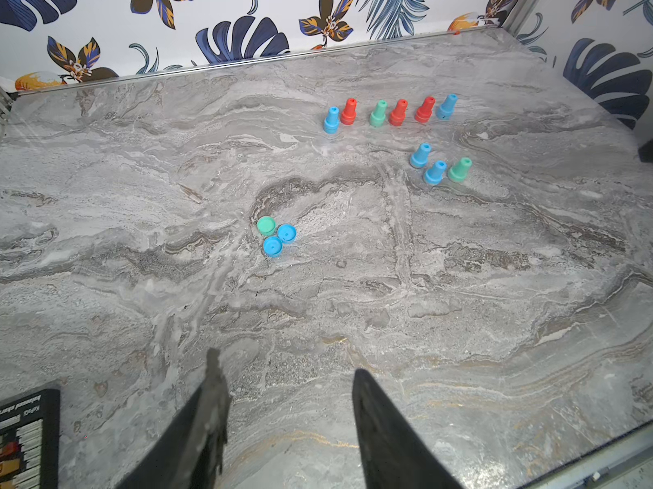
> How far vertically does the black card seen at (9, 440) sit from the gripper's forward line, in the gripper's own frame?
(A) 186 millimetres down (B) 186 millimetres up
(A) 186 millimetres down
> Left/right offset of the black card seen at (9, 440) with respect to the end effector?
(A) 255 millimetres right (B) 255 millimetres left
(B) 255 millimetres left
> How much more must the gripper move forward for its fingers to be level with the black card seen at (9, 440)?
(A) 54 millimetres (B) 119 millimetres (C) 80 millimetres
(C) 80 millimetres
